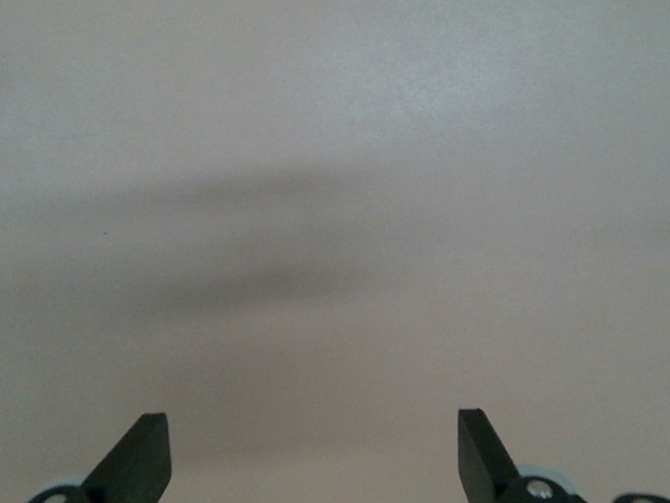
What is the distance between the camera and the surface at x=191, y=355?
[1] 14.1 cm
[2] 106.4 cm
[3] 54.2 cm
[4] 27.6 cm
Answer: 3
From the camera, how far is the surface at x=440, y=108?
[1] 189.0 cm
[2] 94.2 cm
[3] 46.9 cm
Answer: 3
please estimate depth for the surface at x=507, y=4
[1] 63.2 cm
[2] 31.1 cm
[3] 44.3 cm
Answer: 3
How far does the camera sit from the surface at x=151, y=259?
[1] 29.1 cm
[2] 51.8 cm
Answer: 2
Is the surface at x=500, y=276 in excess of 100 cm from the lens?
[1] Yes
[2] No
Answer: 2
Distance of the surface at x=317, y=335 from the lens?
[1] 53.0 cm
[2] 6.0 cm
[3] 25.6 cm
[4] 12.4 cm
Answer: 1
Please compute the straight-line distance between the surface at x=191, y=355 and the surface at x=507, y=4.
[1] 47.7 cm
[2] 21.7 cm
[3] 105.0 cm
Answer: 1
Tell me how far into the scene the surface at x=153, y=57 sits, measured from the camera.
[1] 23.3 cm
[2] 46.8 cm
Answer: 2
